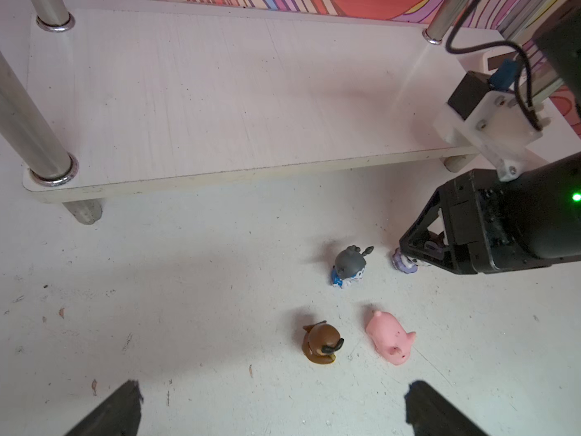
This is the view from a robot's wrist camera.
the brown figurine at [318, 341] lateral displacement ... right 1.5 inches
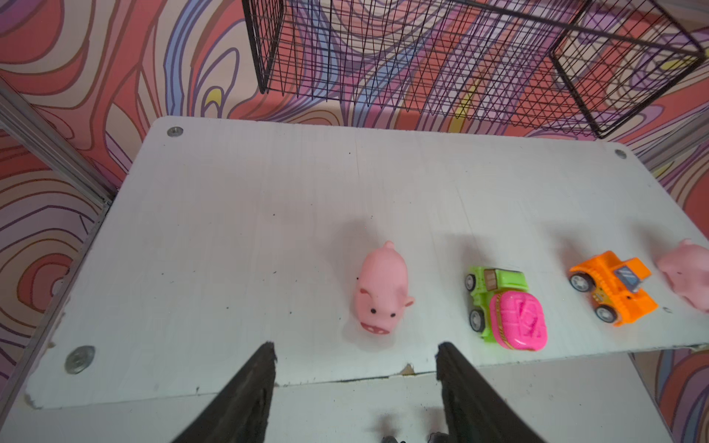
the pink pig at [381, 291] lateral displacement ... right 0.6 inches
